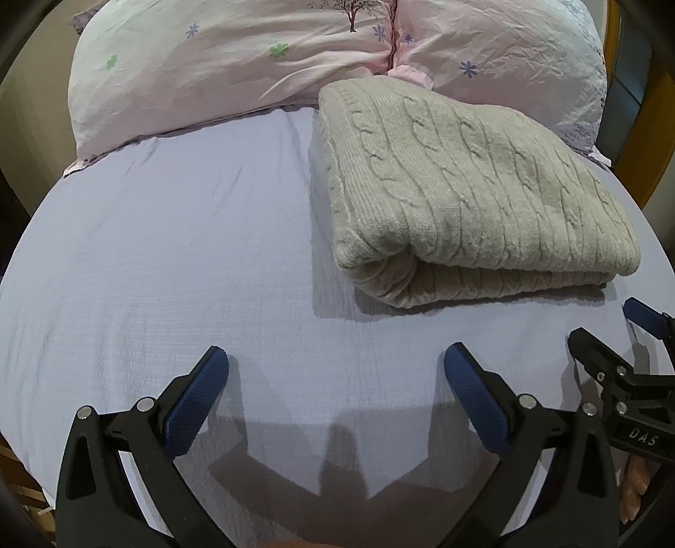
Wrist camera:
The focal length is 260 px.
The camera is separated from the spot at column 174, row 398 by 67 millimeters.
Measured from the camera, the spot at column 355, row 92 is 128 millimeters away.
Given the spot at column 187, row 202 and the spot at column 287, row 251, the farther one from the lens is the spot at column 187, row 202.
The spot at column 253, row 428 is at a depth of 95 millimeters.
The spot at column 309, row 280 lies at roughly 136 millimeters from the camera.
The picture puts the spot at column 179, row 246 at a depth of 151 millimeters.
